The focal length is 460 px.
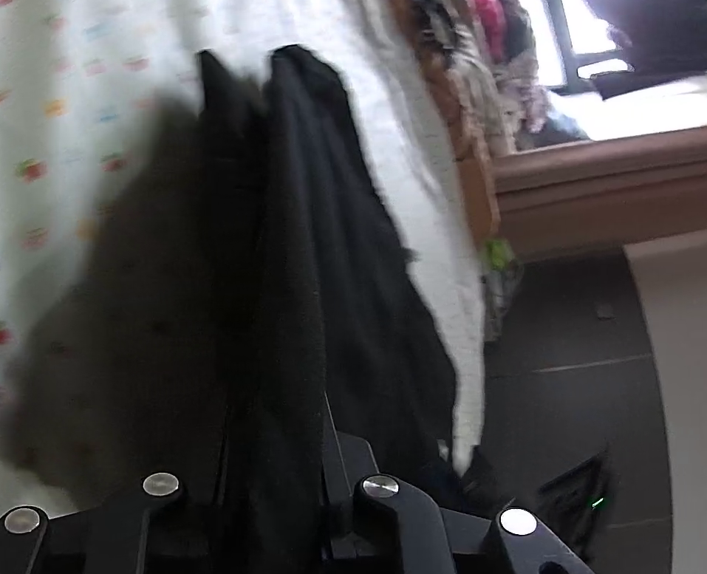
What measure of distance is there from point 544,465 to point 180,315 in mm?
1786

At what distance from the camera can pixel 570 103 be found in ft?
7.487

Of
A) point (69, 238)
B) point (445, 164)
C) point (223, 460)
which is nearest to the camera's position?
point (223, 460)

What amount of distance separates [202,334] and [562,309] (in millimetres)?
2101

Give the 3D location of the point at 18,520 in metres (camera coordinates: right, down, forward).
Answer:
(-0.056, 0.042, 0.055)

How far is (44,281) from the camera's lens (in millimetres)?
131

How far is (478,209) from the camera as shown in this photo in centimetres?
105.1

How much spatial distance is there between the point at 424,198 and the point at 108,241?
66.1cm

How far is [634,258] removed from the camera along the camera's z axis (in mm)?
2024

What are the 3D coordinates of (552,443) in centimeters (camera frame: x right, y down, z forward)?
(83.1, 62.0, 164.5)

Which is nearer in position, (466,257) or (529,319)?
(466,257)

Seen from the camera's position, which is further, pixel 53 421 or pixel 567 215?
pixel 567 215

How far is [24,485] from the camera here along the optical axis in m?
0.109

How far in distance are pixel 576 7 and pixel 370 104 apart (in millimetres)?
2209

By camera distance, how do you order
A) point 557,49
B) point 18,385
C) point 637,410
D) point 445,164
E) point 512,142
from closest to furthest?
point 18,385, point 445,164, point 637,410, point 512,142, point 557,49

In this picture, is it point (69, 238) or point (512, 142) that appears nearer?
point (69, 238)

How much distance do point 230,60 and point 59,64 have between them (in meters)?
0.153

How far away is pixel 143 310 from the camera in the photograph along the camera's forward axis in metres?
0.171

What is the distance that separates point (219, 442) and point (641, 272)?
7.846 ft

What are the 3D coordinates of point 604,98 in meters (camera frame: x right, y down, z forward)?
(1.236, -0.858, 1.791)

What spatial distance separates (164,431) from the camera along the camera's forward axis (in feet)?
0.547

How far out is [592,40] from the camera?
195.1 centimetres

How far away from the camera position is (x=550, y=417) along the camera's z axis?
1716mm
